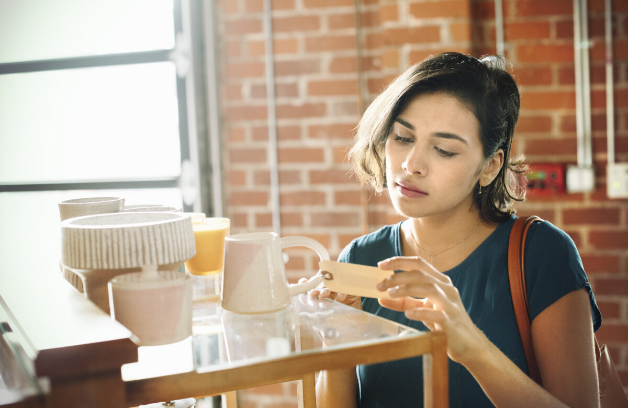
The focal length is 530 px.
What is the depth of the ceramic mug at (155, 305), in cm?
62.0
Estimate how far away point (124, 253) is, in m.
0.633
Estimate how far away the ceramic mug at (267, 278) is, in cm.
71.8
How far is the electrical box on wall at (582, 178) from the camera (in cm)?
166.8
